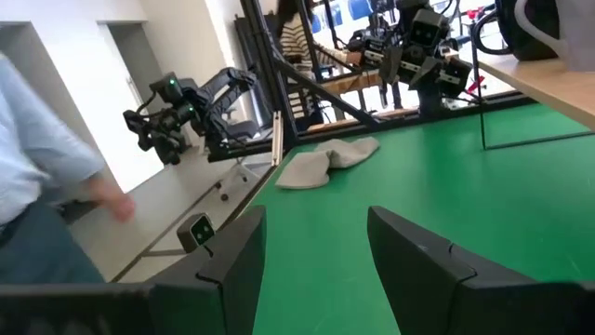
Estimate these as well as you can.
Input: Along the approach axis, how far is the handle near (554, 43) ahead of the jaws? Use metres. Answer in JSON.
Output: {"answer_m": 0.209}
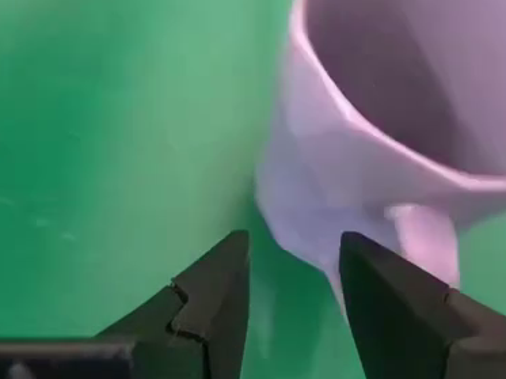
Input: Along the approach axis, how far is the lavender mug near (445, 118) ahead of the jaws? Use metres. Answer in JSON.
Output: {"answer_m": 0.070}
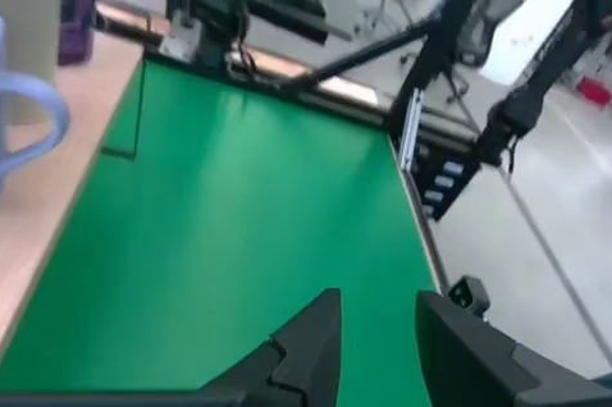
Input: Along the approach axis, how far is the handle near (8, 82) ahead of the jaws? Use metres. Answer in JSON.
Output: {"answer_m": 0.129}
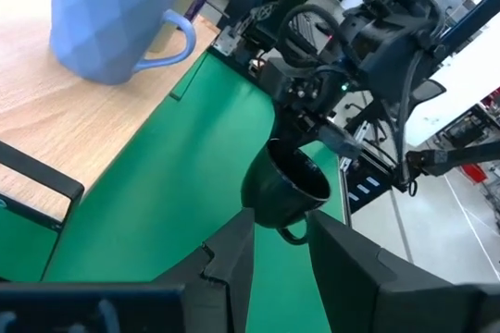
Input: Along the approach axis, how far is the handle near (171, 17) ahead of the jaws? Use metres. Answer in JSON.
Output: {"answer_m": 0.180}
